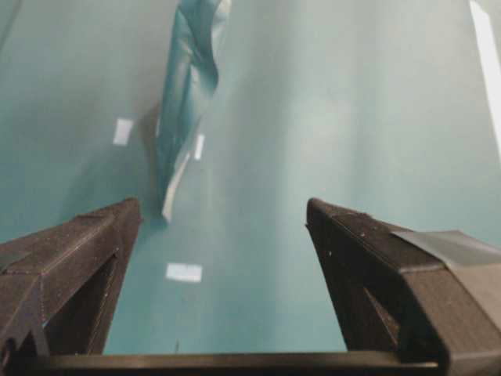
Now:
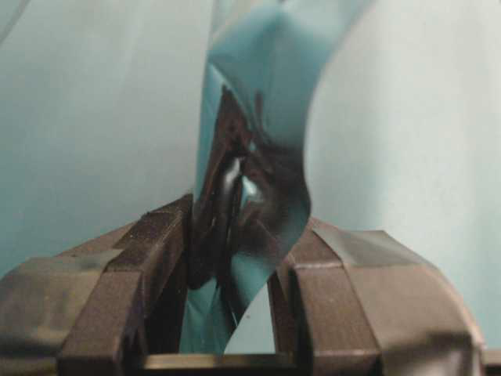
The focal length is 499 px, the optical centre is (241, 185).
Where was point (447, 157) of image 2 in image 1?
[343, 108]
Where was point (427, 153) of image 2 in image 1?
[330, 105]
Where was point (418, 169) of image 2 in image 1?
[323, 115]
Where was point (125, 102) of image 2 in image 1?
[139, 72]
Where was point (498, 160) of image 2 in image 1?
[376, 111]
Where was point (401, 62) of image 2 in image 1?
[319, 47]
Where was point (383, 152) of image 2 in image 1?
[302, 105]
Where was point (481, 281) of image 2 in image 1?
[356, 181]
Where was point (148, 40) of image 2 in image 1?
[152, 33]
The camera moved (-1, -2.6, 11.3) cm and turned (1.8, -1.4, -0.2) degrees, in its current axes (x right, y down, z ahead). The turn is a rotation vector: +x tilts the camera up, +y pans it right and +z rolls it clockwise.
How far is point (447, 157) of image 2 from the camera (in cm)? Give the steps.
Match in image 1: (343, 108)
Lens distortion: small
Corrected for the turn = (343, 108) rotated by (-1.8, 1.4, 0.2) degrees = (356, 124)
Parallax in x = 356 - 447 = -91 px
Pixels from centre = 356 - 241 = 115 px
Depth = (focal length * move right - pixels from centre * move ahead) / parallax = (499 * (-1) - 115 * 11.3) / (-91) = (-499 - 1299.5) / (-91) = -1798.5 / (-91) = 19.8 cm
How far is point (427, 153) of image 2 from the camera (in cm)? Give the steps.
Match in image 1: (330, 105)
Lens distortion: small
Corrected for the turn = (330, 105) rotated by (-1.8, 1.4, 0.2) degrees = (342, 121)
Parallax in x = 342 - 427 = -85 px
Pixels from centre = 342 - 241 = 101 px
Depth = (focal length * move right - pixels from centre * move ahead) / parallax = (499 * (-1) - 101 * 11.3) / (-85) = (-499 - 1141.3) / (-85) = -1640.3 / (-85) = 19.3 cm
